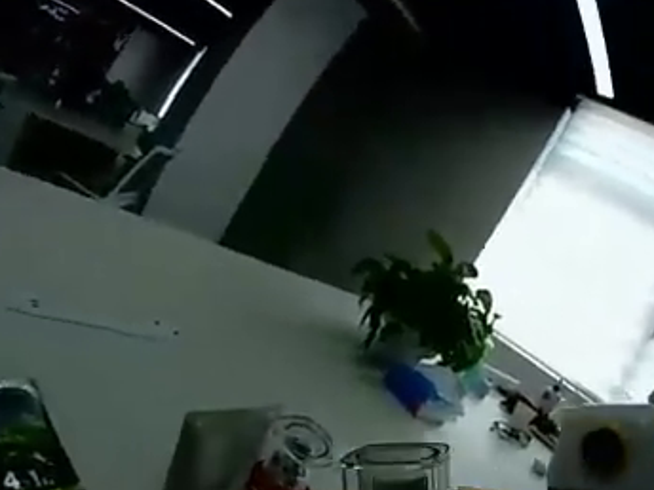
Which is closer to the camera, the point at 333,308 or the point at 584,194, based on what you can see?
the point at 333,308

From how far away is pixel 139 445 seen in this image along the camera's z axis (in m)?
0.322

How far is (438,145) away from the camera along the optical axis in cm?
289.3

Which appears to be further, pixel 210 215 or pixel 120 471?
pixel 210 215

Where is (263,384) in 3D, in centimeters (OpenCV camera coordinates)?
(-10.0, 20.4, 57.4)

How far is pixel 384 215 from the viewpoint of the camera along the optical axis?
2969mm

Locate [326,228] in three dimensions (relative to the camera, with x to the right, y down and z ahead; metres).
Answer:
(-0.010, -0.130, 3.248)

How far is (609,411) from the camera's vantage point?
0.460 ft

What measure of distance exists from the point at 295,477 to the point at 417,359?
0.808m

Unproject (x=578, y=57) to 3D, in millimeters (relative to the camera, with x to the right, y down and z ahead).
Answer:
(1718, -1464, 2290)

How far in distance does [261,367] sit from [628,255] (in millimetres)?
2278

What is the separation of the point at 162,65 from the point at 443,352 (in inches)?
232.72

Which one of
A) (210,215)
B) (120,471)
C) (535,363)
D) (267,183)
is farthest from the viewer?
(267,183)

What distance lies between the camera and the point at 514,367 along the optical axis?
82.70 inches

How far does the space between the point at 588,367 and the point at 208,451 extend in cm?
237.3

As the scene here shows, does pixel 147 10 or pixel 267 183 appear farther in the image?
pixel 147 10

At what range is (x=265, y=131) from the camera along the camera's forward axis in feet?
9.701

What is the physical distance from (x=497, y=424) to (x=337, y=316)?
573 millimetres

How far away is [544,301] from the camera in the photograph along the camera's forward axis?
7.091ft

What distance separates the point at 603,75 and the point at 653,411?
2.507 m

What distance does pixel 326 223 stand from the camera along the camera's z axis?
10.707 ft

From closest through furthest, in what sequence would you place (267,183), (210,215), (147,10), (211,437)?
(211,437) < (210,215) < (267,183) < (147,10)

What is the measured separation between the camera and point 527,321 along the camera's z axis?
2.187 metres
